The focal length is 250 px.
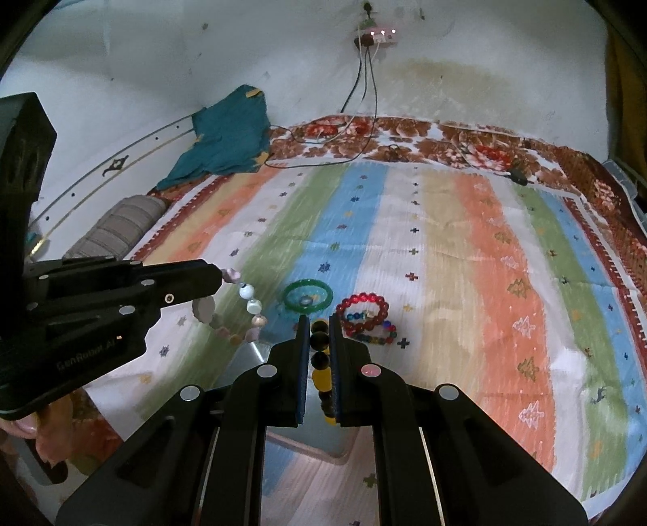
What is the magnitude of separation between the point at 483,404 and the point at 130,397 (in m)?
0.47

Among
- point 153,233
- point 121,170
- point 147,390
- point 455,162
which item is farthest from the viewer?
point 121,170

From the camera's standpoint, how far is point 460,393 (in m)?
0.06

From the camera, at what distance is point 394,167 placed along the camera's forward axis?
0.69m

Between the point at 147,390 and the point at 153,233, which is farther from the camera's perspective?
the point at 153,233

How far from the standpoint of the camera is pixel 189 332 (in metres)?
0.34

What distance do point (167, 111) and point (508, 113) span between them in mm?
1551

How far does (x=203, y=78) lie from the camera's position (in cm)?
94.9

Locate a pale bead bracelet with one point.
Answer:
(246, 316)

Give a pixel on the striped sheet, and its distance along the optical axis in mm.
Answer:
(445, 251), 399 mm

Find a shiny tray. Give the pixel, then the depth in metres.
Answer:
(259, 356), 0.272 metres

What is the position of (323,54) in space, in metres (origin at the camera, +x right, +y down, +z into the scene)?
(0.004, -0.873, 0.762)

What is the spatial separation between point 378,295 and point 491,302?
0.591 feet

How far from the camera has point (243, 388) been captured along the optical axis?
6.8cm

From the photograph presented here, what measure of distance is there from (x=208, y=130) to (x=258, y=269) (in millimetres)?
943

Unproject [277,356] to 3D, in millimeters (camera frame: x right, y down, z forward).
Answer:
(-17, 35, 88)

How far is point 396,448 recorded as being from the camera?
0.05 metres

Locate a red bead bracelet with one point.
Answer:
(362,310)

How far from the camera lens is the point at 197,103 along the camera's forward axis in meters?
1.04

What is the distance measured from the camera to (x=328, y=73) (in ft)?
2.70

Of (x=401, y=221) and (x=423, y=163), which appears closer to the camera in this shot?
(x=401, y=221)
